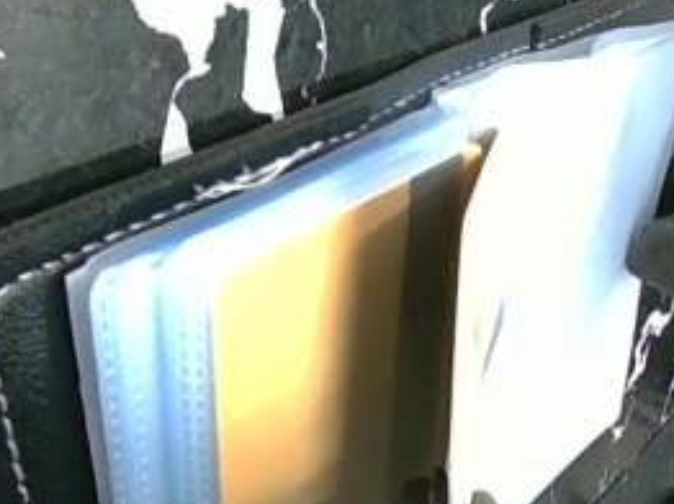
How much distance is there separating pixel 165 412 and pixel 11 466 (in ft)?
0.051

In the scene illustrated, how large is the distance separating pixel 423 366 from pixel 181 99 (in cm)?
5.6

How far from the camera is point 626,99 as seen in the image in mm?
174

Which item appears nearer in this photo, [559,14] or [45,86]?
[45,86]

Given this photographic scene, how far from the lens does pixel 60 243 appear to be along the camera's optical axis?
0.327ft

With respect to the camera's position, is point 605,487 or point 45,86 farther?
point 605,487

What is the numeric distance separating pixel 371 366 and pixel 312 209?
30mm

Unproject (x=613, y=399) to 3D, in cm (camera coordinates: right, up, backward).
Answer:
(6.4, -3.4, -22.6)

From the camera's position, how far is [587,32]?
17.5 cm

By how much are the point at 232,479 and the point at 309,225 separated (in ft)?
0.100

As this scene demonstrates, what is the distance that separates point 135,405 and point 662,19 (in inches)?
5.51

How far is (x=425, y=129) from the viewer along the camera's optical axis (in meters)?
0.134

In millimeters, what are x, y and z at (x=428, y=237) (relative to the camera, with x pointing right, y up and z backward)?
(13, 2, -137)

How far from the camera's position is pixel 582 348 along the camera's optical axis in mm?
200

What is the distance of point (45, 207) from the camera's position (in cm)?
10.5

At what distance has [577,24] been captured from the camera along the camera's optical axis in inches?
6.76

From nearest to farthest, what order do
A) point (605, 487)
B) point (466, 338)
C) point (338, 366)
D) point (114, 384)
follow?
point (114, 384), point (338, 366), point (466, 338), point (605, 487)

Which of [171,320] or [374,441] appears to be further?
[374,441]

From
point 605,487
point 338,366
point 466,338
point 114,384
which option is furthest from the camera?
point 605,487

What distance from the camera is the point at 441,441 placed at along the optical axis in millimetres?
154

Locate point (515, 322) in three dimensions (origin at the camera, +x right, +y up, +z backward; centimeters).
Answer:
(3.1, -1.2, -17.3)

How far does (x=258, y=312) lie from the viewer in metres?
0.111
